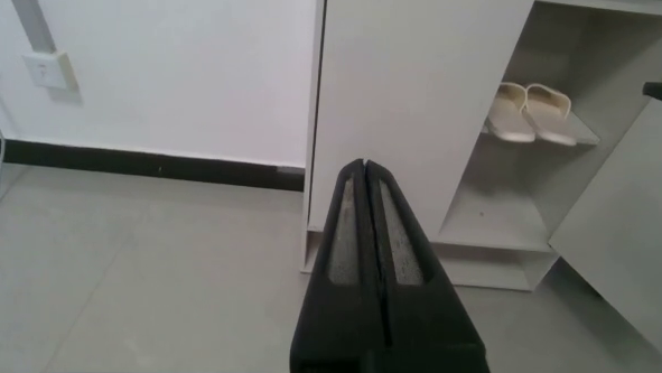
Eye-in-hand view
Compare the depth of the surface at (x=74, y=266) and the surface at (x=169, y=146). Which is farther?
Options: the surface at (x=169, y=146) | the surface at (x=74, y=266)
the surface at (x=169, y=146)
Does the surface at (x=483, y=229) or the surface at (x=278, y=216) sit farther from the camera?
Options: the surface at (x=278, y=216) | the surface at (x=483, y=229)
the surface at (x=278, y=216)
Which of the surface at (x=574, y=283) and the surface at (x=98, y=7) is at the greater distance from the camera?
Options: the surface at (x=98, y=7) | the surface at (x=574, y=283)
the surface at (x=574, y=283)
